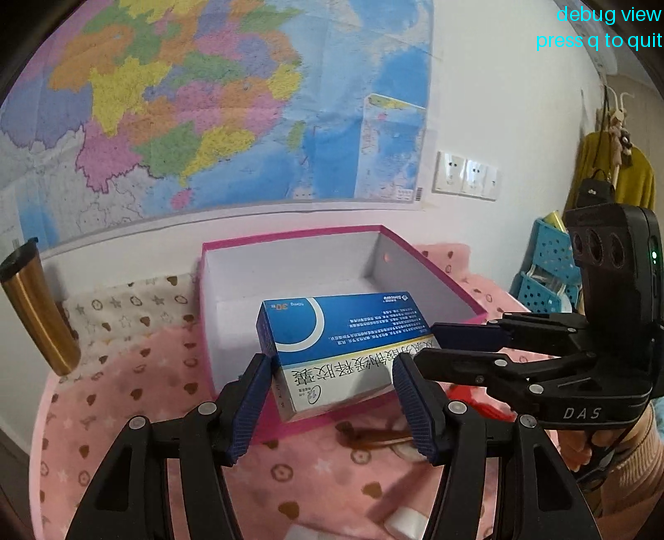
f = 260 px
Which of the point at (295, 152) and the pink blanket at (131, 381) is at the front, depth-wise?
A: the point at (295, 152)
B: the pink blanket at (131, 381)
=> B: the pink blanket at (131, 381)
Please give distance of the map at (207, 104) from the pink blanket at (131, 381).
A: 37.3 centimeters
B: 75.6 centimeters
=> A: 37.3 centimeters
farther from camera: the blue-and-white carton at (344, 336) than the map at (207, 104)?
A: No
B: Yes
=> A: No
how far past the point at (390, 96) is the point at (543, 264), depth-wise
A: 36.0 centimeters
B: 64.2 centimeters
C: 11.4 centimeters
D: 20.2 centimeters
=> A: 36.0 centimeters
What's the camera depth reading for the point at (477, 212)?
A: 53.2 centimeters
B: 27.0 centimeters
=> A: 53.2 centimeters
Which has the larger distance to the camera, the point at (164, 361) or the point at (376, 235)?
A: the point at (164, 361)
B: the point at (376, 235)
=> B: the point at (376, 235)
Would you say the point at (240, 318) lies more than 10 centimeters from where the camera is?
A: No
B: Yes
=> B: Yes
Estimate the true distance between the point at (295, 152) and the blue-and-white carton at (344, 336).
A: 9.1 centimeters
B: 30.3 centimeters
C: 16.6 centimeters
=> B: 30.3 centimeters
